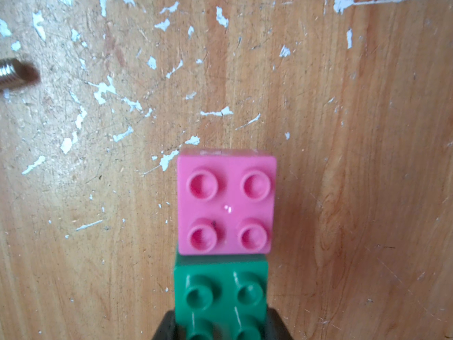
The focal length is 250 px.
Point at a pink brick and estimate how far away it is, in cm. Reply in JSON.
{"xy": [225, 180], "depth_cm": 7.7}
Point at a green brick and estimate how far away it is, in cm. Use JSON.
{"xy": [220, 283], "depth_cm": 8.0}
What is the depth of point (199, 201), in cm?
7.5
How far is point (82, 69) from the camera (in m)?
0.153
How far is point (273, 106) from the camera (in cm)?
16.9
